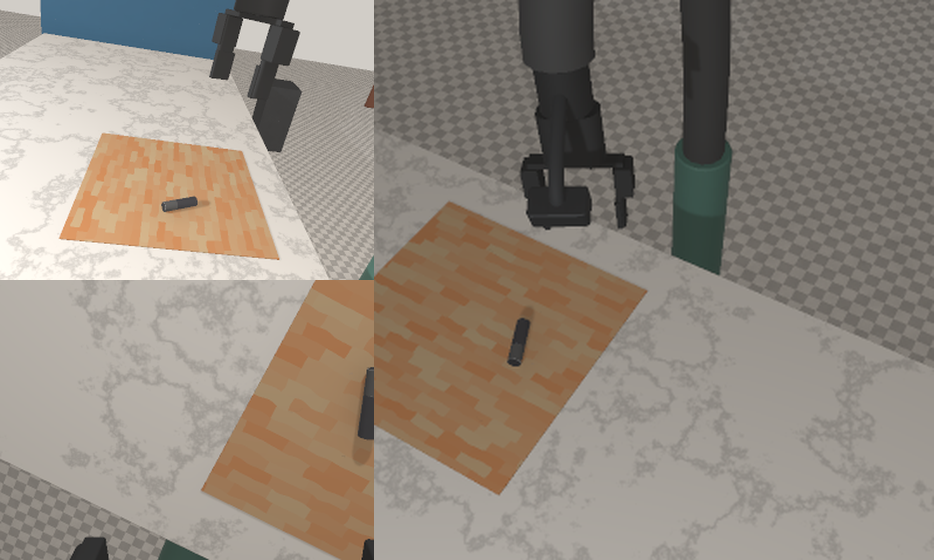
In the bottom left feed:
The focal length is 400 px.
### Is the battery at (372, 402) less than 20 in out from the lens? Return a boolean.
True

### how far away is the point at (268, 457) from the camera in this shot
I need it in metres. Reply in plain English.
The z-distance from the camera to the point at (268, 457) is 0.396 m.

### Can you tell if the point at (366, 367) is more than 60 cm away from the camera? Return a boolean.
False

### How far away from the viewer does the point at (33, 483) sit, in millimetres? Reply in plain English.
The distance between the lens and the point at (33, 483) is 1248 mm.

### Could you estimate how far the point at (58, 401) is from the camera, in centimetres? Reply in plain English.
The depth of the point at (58, 401) is 42.3 cm.

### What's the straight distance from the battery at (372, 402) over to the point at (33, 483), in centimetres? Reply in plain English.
A string stretched from the battery at (372, 402) to the point at (33, 483) would measure 111.2 cm.

